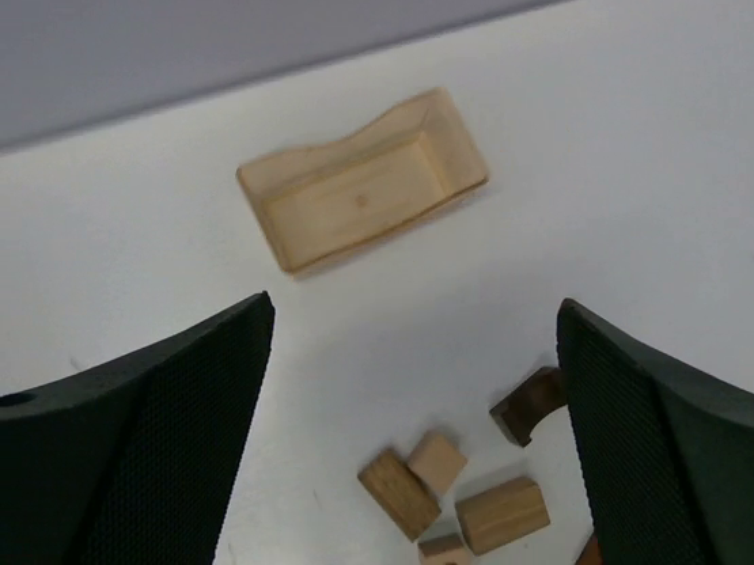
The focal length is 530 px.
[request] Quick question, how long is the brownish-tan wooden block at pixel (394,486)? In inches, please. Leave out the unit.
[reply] 2.3
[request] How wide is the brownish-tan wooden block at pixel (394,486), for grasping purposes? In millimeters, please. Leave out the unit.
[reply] 31
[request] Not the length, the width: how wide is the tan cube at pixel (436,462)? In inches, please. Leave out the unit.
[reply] 1.4
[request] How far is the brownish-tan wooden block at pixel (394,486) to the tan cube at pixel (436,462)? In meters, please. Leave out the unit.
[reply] 0.033
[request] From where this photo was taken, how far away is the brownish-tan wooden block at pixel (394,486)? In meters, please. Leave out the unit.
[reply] 0.367
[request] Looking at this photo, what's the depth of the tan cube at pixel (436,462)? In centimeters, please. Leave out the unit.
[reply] 36.9
